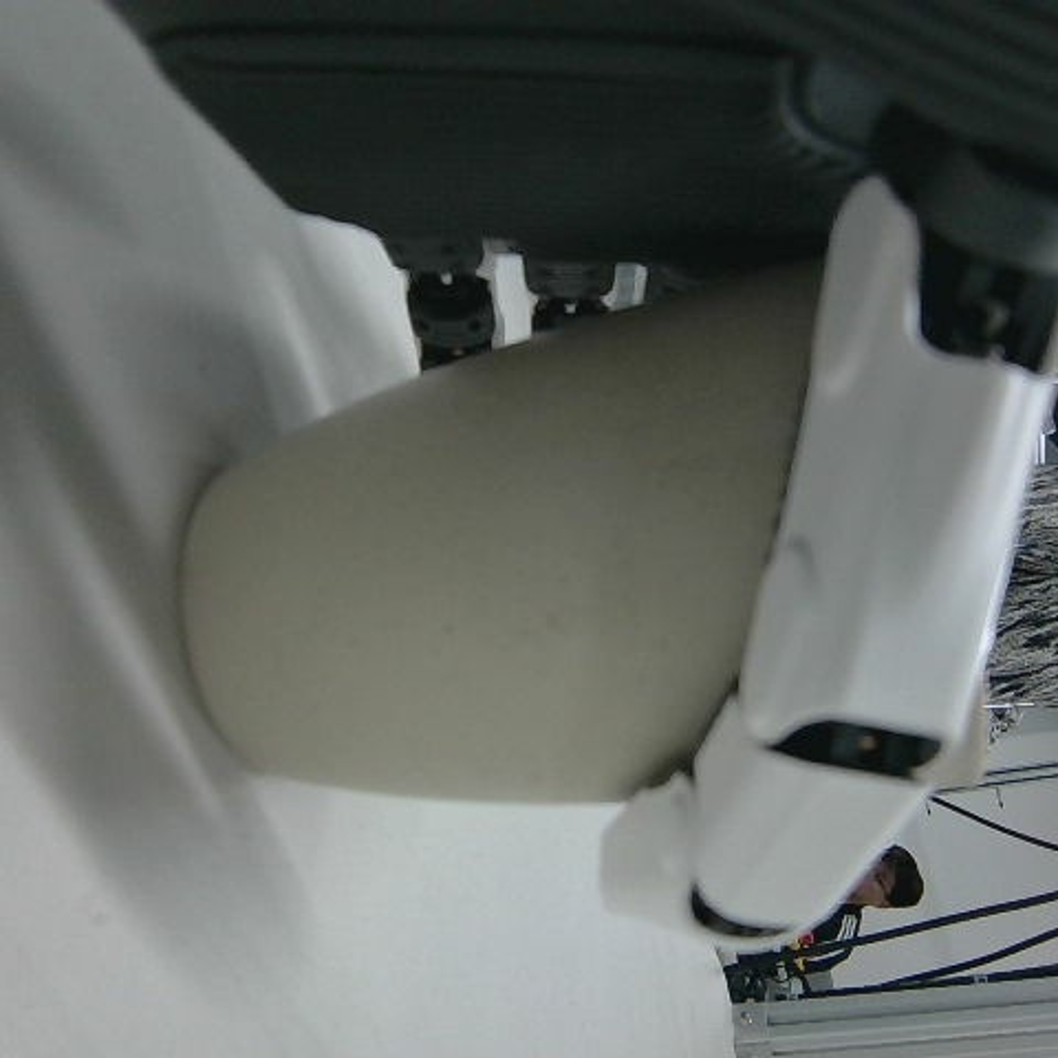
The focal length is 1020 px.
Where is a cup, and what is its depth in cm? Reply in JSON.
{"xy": [523, 598], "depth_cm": 11.3}
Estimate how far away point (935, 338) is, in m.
0.078
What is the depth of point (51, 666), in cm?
12.0
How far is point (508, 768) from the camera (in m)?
0.121
